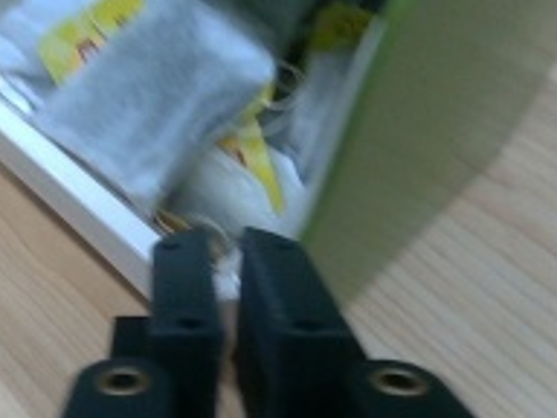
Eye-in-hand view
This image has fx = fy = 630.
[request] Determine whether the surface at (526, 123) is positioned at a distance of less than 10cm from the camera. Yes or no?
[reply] No
